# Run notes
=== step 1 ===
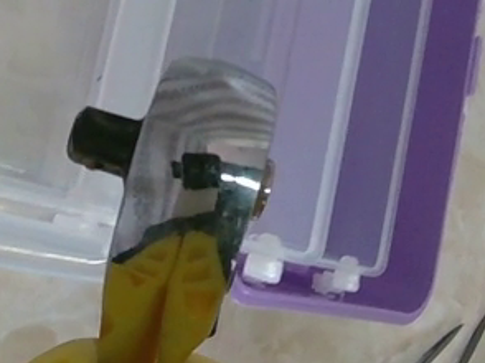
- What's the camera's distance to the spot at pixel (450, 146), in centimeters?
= 34.2
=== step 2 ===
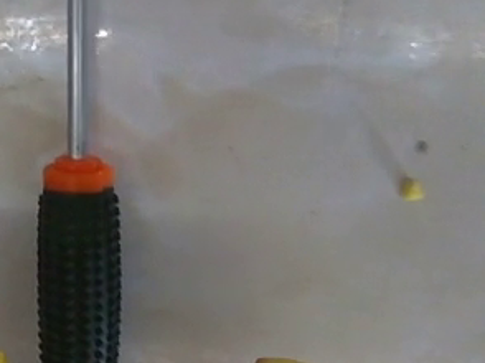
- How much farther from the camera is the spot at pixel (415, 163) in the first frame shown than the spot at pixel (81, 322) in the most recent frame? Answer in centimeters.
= 24.9
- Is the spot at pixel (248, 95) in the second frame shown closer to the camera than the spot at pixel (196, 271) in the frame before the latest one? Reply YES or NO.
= NO.
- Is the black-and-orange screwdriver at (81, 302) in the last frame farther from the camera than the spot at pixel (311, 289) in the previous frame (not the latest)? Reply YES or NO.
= NO.
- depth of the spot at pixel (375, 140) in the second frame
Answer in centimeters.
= 10.8
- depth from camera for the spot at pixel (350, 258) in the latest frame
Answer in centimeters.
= 11.3
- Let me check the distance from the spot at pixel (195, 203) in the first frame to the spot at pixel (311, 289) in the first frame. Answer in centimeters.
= 20.5
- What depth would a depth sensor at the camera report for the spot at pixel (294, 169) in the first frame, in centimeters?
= 17.1
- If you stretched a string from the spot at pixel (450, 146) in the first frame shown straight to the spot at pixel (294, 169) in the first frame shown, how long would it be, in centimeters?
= 19.3
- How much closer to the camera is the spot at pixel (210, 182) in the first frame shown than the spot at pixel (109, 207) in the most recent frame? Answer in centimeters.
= 2.4
